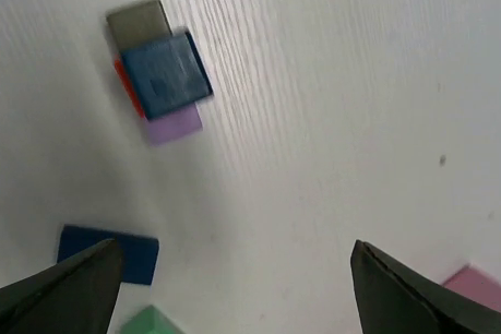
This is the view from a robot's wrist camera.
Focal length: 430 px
Query: Quick one: is the dark blue cube located at (165,70) under 0.01 m wide? Return a boolean.
Result: False
Query: what depth is the dark blue cube located at (165,70) at
Use m.
Result: About 0.170 m
Query: Using depth, how far is the dark blue cube located at (165,70) from the long blue block located at (141,250) (m)?
Result: About 0.137 m
Query: Please report the distance between the lens and the long blue block located at (141,250). Use m.
Result: About 0.273 m
